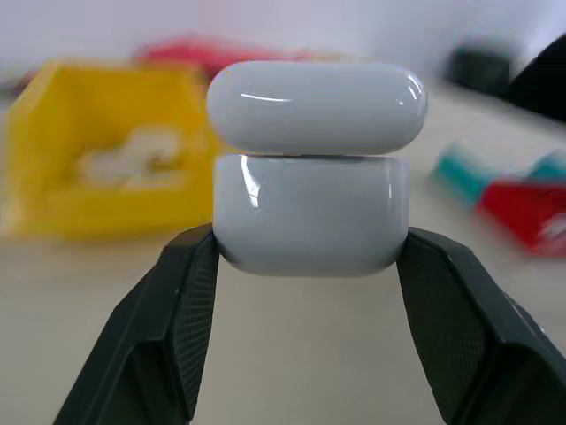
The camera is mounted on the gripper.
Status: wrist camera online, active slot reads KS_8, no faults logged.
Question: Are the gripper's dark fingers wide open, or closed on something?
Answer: The gripper is closed on a glossy white object.

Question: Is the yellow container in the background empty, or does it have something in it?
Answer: The yellow container has some whitish items in it.

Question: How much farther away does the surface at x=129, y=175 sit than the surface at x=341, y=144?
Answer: Around 197 millimeters.

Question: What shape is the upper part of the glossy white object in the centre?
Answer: A rounded oblong, like a pill

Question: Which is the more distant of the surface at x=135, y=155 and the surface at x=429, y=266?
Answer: The surface at x=135, y=155.

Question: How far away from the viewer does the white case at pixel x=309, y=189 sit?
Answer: Around 85 millimeters.

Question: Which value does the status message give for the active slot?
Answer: KS_8

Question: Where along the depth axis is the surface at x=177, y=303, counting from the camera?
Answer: Around 63 millimeters.

